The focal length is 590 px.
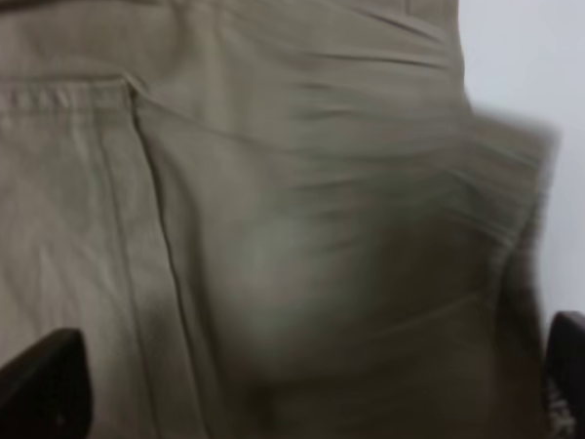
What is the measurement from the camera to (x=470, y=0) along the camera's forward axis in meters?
0.248

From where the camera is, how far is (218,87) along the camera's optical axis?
0.696ft

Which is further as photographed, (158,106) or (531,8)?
(531,8)

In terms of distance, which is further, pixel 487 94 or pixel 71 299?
pixel 487 94

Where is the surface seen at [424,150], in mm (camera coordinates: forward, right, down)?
(241, 54, -28)

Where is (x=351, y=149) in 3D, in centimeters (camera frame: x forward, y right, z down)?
(22.9, 2.3, -2.7)

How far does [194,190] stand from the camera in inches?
8.25

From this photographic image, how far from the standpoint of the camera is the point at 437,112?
243 mm

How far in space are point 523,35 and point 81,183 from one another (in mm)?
192

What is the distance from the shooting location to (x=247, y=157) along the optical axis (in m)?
0.216

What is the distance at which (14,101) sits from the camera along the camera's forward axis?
7.49 inches

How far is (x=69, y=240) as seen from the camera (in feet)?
0.647

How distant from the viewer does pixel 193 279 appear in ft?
0.688

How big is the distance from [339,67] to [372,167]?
40 millimetres

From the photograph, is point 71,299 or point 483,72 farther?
point 483,72

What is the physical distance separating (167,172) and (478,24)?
5.66 inches

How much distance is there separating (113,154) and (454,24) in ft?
0.480

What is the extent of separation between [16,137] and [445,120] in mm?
161

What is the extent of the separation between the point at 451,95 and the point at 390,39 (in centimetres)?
3.5

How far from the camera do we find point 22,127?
0.191 m

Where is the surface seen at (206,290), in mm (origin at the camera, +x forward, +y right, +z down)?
(211, -31, 25)
